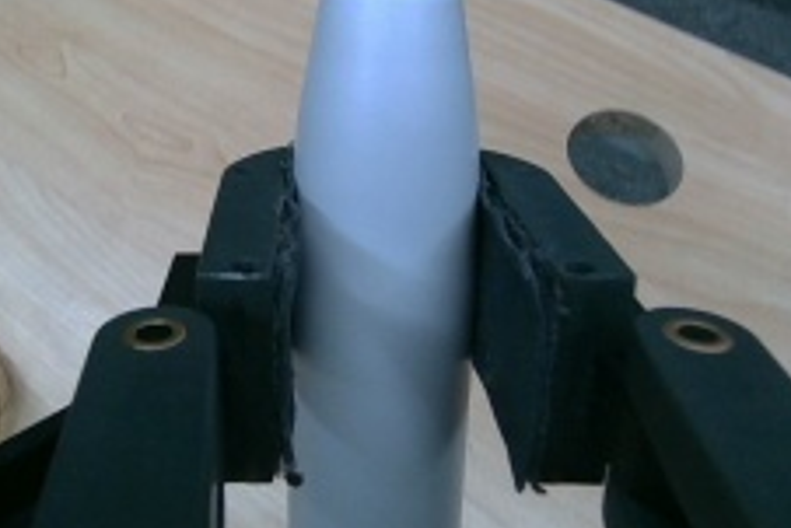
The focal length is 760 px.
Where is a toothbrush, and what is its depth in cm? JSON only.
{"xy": [379, 204], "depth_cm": 8.8}
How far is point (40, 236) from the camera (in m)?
0.310
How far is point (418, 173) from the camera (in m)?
0.088
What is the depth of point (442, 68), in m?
0.087
